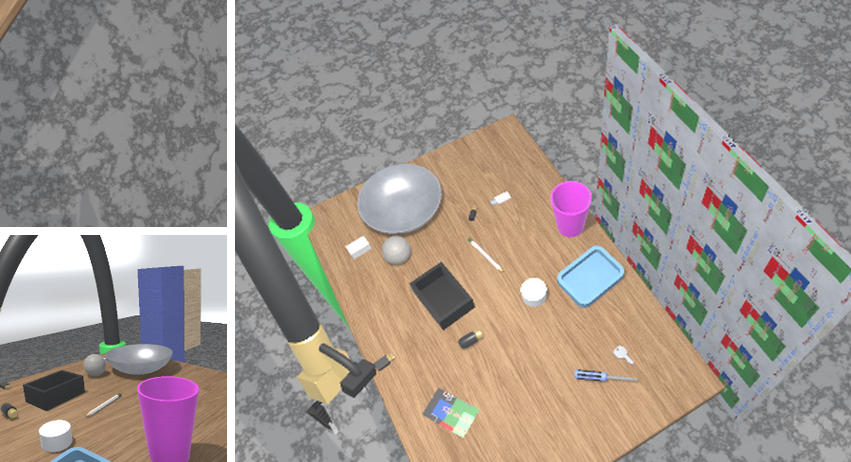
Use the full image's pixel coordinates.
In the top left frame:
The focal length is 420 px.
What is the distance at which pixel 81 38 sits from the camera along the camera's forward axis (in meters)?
0.998

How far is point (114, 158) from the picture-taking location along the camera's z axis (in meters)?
1.018

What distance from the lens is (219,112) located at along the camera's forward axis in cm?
112.5

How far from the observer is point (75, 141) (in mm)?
985

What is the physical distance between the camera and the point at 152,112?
1.057 meters

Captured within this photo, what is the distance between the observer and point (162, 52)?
1072mm

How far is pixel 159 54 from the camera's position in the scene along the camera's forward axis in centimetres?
106.9

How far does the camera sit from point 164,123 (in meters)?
1.067

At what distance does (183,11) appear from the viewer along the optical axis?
3.597 feet
